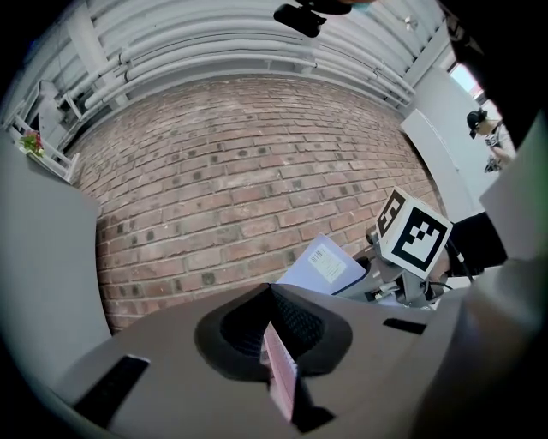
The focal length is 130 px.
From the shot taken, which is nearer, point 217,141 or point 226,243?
point 226,243

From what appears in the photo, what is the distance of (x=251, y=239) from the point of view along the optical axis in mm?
391

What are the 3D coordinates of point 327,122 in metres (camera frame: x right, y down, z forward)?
(0.315, -0.574, 0.625)

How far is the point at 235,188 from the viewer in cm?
43.1

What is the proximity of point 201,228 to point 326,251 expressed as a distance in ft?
1.193

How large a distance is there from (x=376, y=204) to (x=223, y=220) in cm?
66.2

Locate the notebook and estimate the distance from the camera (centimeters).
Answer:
(324, 265), 17.0 centimeters

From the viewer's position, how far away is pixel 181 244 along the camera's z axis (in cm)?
35.1

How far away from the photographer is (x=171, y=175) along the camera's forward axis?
1.322 feet

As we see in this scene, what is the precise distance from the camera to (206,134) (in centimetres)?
47.4

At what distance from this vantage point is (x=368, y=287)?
119mm

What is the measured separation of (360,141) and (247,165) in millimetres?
707

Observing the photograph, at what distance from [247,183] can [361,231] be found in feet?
1.576

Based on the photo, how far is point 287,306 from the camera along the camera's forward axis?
0.072 metres

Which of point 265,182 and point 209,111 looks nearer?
point 265,182

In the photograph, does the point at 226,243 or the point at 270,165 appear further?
the point at 270,165

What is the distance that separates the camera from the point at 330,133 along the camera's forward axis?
0.596m

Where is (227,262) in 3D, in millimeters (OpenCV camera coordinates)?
(-139, 129, 363)
